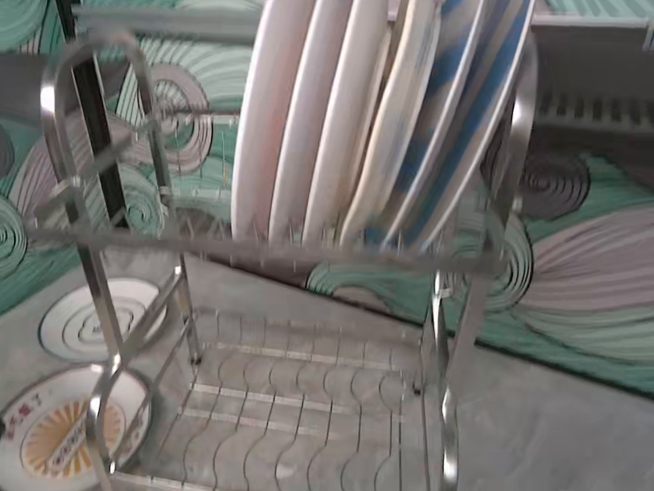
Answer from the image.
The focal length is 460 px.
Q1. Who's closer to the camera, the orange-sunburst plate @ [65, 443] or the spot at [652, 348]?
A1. the orange-sunburst plate @ [65, 443]

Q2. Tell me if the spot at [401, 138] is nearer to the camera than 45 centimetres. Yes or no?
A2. yes

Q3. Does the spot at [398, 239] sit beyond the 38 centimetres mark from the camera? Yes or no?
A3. no

